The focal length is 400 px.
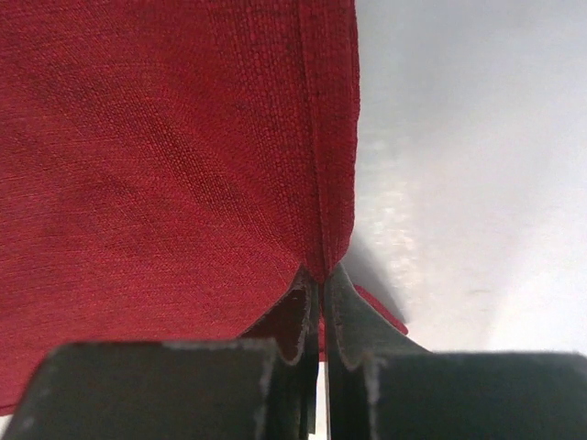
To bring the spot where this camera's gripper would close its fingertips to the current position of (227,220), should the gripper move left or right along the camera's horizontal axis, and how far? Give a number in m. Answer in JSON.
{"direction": "left", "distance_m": 0.035}

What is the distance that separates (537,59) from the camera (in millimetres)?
113

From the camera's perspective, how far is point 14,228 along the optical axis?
150 millimetres

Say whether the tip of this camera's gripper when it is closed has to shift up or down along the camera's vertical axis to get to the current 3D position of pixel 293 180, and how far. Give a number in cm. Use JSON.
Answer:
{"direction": "up", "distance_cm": 3.0}

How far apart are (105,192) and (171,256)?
3.5 cm

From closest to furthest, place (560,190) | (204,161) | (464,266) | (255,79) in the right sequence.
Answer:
1. (255,79)
2. (204,161)
3. (560,190)
4. (464,266)

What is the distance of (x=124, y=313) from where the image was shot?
18.6 cm

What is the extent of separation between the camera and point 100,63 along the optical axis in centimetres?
11.0

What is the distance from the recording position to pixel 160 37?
10.4 centimetres

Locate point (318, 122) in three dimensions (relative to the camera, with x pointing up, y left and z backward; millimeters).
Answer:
(28, -7, -113)

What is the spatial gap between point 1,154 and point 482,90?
0.15 metres

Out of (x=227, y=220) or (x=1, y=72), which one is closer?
(x=1, y=72)

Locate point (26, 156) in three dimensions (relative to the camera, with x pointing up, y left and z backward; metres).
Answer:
(0.020, 0.083, -0.129)

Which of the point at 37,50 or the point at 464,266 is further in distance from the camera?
the point at 464,266

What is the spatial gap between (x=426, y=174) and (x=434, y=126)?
0.02m

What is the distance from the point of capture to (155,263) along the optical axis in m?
0.16

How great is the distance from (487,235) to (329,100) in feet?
0.34

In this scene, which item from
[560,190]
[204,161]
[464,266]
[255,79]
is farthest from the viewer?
[464,266]

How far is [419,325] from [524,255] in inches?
2.79

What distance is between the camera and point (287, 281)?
0.17 meters

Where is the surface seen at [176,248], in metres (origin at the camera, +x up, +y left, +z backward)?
(-0.011, 0.045, -0.158)

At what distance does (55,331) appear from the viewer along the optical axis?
196 mm

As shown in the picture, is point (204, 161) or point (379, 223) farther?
point (379, 223)

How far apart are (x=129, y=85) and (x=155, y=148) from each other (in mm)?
20

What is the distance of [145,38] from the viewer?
0.10 metres

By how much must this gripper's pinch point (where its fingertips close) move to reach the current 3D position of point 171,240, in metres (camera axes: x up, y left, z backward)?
(0.009, 0.057, -0.006)

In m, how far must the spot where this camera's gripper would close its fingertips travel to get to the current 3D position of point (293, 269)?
0.02
